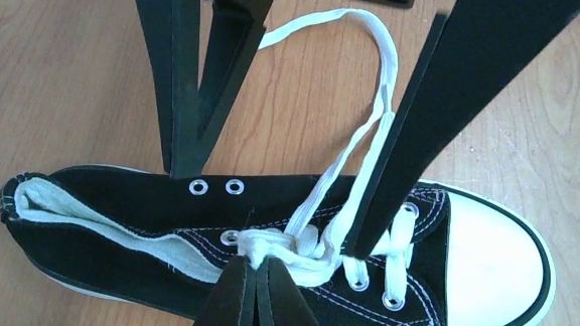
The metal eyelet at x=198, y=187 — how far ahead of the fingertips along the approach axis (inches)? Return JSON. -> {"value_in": 3.5}
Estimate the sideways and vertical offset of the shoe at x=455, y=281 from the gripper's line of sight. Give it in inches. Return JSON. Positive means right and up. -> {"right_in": 3.5, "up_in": -2.3}
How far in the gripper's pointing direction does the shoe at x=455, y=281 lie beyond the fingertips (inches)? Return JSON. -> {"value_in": 2.3}
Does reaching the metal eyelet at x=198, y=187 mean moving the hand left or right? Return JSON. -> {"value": "left"}
